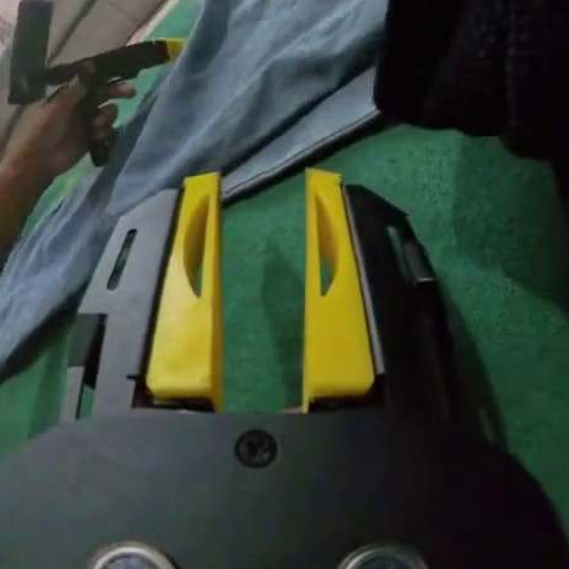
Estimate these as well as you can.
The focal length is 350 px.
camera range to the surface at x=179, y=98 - 33.1 centimeters
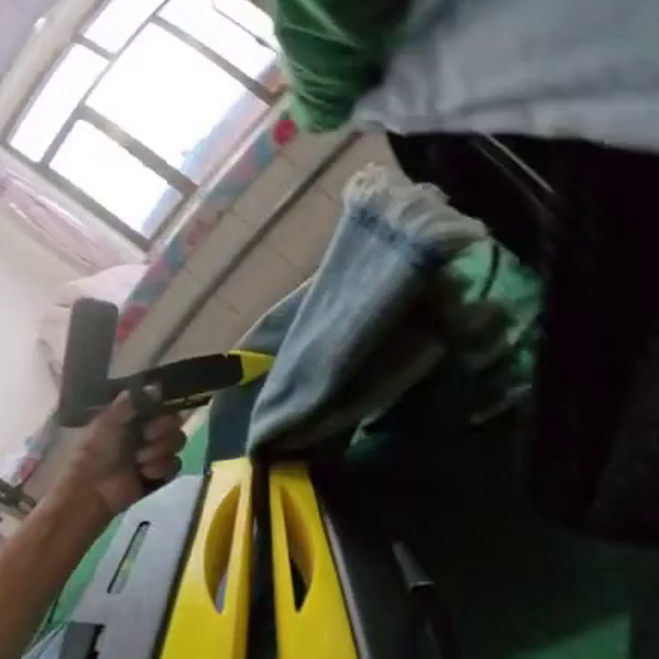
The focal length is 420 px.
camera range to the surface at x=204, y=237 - 142.3 centimeters
